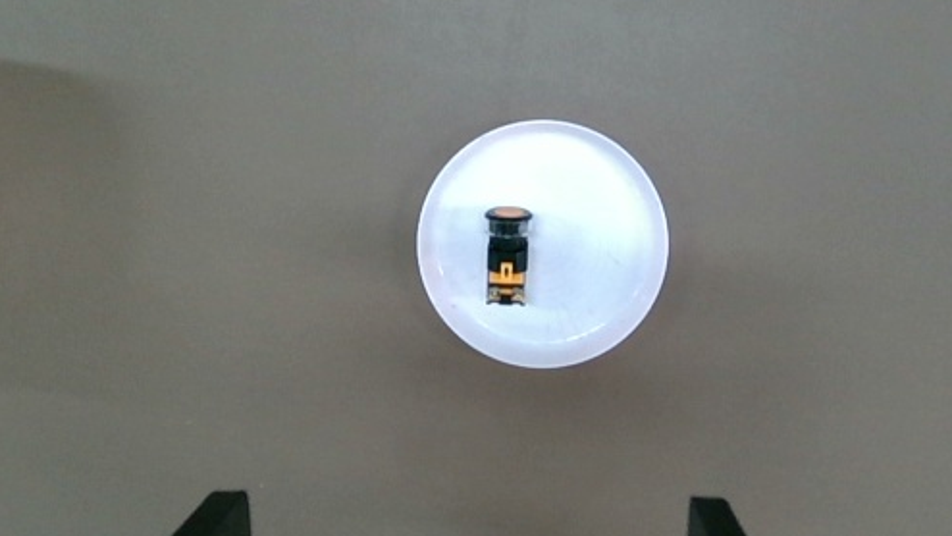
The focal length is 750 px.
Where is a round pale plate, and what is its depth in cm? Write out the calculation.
Pixel: (600, 241)
Edge pixels: (431, 299), (654, 188)
Span in the image = √((654 − 431)² + (299 − 188)²) = 249 px
Physical span ≈ 18.5 cm
Distance = focal length × physical span / span in the image = 750 × 18.5 / 249 = 55.7 cm
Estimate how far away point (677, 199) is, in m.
0.561
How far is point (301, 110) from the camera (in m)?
0.559
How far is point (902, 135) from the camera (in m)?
0.547
